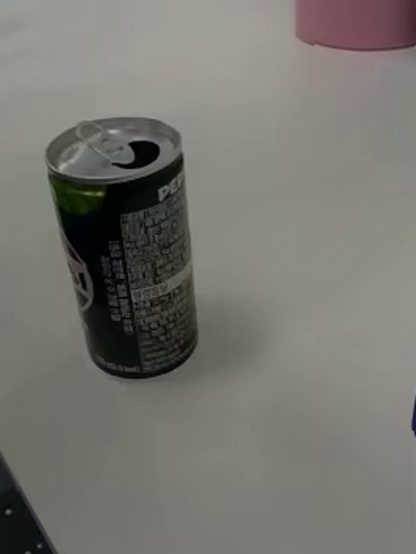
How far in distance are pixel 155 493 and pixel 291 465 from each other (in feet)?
0.170

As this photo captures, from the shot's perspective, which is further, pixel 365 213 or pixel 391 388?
pixel 365 213

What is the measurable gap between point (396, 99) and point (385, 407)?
32.7 cm

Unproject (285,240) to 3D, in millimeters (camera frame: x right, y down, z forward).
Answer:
(44, -21, 352)

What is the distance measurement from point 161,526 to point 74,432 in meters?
0.056

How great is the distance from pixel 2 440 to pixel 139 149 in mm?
131

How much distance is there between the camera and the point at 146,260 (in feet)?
0.771

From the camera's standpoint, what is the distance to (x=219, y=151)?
0.444 meters

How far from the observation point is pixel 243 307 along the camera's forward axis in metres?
0.310

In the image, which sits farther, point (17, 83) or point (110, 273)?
point (17, 83)

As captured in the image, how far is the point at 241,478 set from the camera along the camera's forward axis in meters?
0.234

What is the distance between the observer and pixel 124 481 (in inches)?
9.26

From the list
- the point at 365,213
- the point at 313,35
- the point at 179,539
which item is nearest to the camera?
the point at 179,539

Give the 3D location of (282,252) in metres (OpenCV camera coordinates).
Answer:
(0.041, -0.014, 0.344)

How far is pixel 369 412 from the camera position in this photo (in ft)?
0.838

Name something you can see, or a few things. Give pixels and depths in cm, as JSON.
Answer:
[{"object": "can", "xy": [124, 254], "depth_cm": 23.0}]

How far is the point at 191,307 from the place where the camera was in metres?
0.271

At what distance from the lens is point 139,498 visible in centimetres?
23.0
